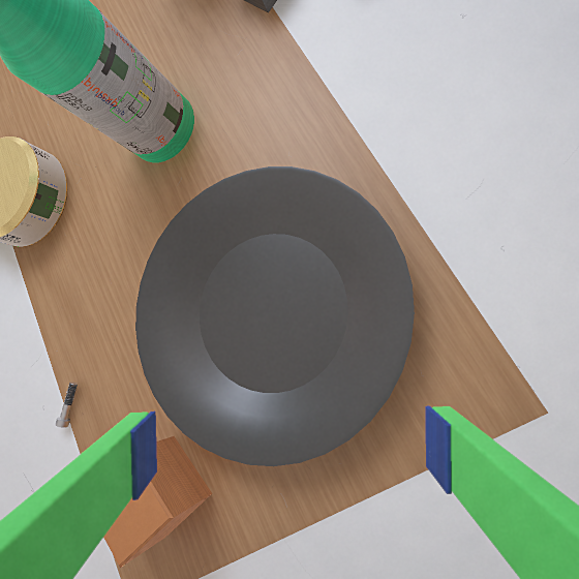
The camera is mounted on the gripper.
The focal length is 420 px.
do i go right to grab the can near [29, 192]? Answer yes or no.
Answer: no
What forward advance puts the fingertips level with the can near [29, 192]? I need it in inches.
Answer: 7.8 in from the fingertips.
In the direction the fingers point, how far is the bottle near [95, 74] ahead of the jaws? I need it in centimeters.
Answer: Roughly 11.5 cm.
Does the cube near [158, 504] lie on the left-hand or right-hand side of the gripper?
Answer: Hmm, left.
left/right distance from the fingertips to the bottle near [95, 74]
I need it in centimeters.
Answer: Approximately 10.9 cm to the left.
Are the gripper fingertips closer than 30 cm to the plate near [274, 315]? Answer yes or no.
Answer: yes
